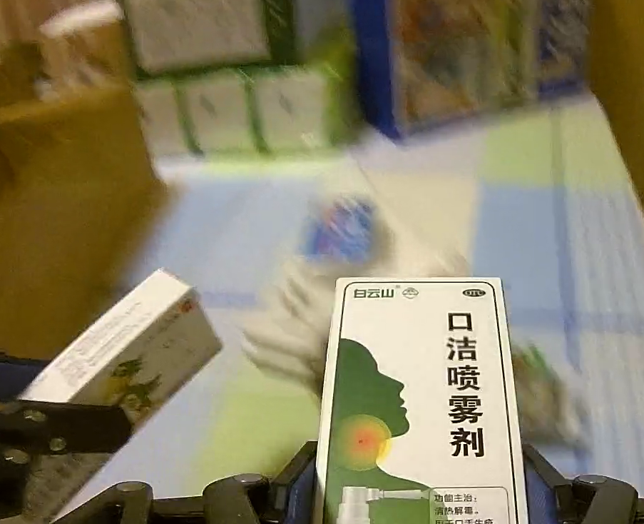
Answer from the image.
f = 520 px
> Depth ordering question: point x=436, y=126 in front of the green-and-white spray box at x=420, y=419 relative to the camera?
no
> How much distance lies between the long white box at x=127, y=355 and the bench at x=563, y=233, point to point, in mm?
353 mm
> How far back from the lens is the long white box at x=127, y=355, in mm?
192 mm
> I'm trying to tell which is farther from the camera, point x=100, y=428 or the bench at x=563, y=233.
the bench at x=563, y=233
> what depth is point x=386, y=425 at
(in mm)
125 mm
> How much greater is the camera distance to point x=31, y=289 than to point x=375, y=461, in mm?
225 mm
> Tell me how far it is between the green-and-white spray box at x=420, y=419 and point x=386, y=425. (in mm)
9 mm
